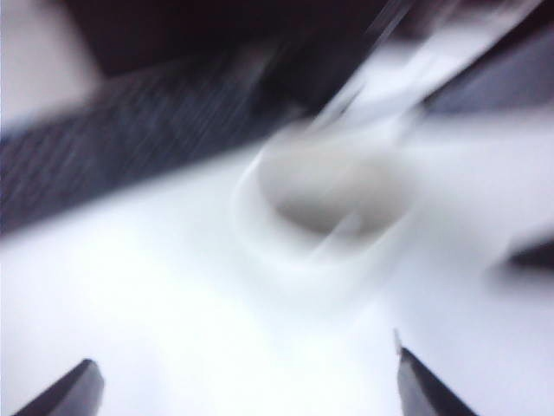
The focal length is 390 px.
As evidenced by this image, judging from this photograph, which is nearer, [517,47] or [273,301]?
[517,47]

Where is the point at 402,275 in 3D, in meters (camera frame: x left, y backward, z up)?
(-0.089, -0.299, -0.050)

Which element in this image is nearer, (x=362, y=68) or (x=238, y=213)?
(x=238, y=213)

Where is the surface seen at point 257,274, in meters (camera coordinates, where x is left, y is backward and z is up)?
(0.021, -0.305, -0.051)

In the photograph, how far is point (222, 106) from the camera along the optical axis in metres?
0.39

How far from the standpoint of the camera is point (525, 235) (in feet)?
1.04

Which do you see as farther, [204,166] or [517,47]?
[204,166]

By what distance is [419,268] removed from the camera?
30.2cm

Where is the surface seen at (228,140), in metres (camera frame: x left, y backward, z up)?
(0.051, -0.362, 0.063)

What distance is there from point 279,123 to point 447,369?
10.06 inches

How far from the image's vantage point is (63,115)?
1.309 ft

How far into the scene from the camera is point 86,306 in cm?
29.5

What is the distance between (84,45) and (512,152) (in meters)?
0.38

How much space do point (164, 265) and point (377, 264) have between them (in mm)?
169

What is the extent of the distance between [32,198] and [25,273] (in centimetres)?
6.3

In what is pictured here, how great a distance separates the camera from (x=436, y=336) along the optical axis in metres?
0.27

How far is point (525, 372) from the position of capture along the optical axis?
9.91 inches

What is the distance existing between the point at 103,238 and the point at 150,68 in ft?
0.48

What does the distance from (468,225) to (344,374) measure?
16.1 cm

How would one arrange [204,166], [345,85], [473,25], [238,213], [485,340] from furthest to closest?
[473,25] > [345,85] > [204,166] > [238,213] > [485,340]

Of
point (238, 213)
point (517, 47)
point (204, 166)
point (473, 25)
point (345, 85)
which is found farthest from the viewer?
point (473, 25)

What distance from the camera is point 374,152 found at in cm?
38.3

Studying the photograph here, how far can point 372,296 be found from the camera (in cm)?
28.9
